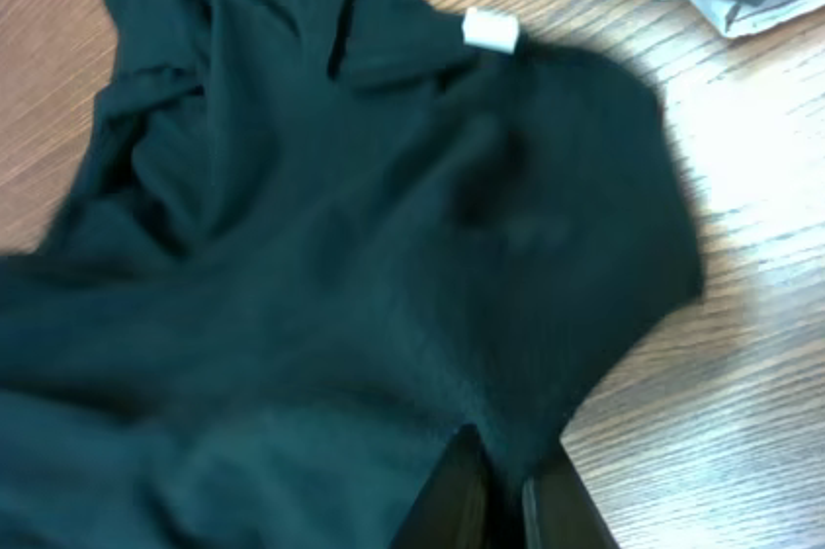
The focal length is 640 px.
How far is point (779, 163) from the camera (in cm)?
29.1
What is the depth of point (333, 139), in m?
0.366
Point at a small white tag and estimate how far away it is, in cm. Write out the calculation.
Pixel: (493, 30)
Opposite edges: (465, 24), (518, 36)
Span in the image = sqrt((518 - 465)^2 + (36 - 24)^2) = 54 px
Physical span: about 2.9 cm
Depth = focal length * physical span / span in the image = 640 * 2.9 / 54 = 34.4 cm
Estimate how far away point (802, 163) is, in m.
0.287
